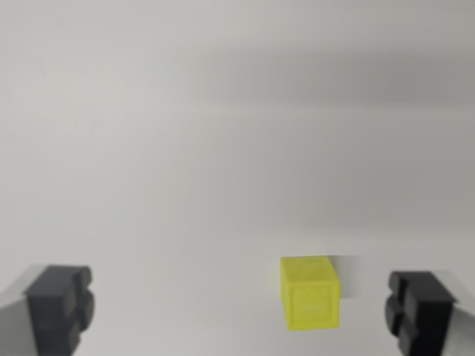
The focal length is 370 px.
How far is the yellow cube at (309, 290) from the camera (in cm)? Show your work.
Physical size ≈ 7.6 cm
Opposite edges: (307, 255), (312, 329)
Size in pixels = √((312 − 307)² + (329 − 255)²) = 74 px
Depth = focal length × physical size ÷ size in pixels = 370 × 7.6 ÷ 74 = 38.0 cm
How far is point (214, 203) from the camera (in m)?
0.409
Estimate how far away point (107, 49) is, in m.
0.362
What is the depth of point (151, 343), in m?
0.457
